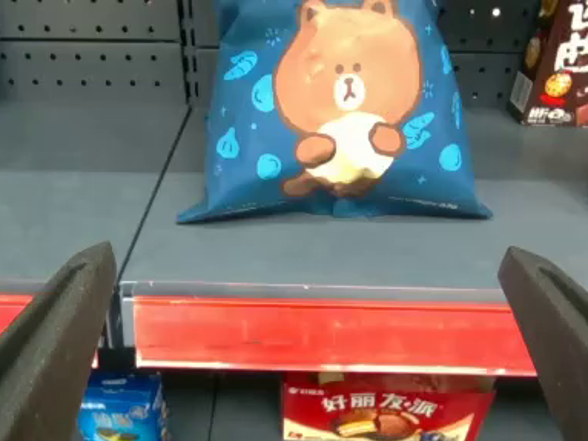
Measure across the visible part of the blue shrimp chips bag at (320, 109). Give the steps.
Actual span ≈ 15.1 cm
Edges: (210, 111), (461, 107)
Apparent span = √((461 − 210)² + (111 − 107)²) = 251 px
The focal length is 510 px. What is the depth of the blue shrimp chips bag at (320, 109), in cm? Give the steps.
Distance from the camera = focal length × actual span ÷ apparent span = 510 × 15.1 ÷ 251 = 30.7 cm
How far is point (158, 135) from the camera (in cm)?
43.3
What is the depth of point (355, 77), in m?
0.274
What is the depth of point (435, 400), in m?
0.601
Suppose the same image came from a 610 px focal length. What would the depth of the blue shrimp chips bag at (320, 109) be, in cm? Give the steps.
Distance from the camera = focal length × actual span ÷ apparent span = 610 × 15.1 ÷ 251 = 36.7 cm
